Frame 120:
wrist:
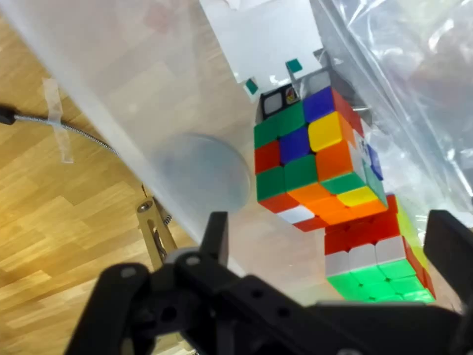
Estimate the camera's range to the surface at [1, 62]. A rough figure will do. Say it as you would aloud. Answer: Forty-six centimetres
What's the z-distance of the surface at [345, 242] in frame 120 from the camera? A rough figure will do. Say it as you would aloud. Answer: Twenty-five centimetres
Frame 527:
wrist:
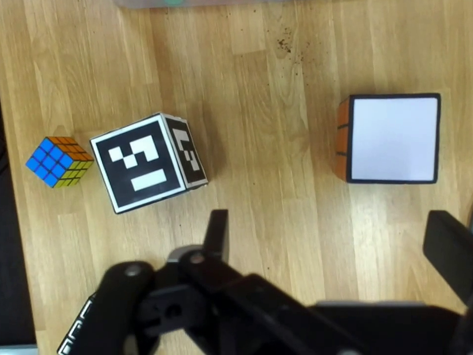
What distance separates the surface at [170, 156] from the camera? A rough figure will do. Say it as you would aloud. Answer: Twenty-five centimetres
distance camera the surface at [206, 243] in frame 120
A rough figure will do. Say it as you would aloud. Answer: Thirteen centimetres
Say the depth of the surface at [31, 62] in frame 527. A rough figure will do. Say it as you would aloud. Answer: Thirty-two centimetres
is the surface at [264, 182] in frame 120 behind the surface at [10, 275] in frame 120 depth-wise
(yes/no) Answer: No
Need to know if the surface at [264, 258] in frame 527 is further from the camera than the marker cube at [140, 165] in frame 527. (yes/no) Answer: Yes
